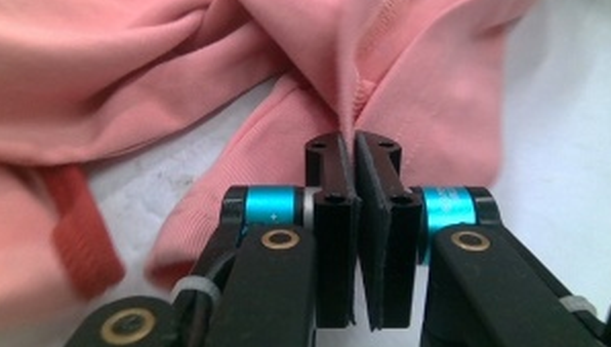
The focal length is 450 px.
[request] whether the point at (31, 251) is farther from the viewer than the point at (415, 169)
Answer in JSON.
[reply] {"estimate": false}
